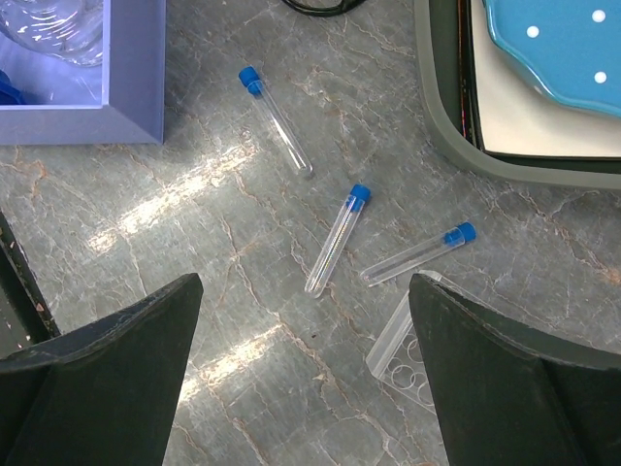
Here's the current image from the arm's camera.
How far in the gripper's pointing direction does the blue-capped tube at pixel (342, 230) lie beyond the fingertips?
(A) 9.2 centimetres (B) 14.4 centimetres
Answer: (A)
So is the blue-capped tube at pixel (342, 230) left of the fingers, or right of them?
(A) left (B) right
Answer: (B)
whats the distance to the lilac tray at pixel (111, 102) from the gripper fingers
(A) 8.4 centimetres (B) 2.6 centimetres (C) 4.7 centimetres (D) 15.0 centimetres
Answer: (D)
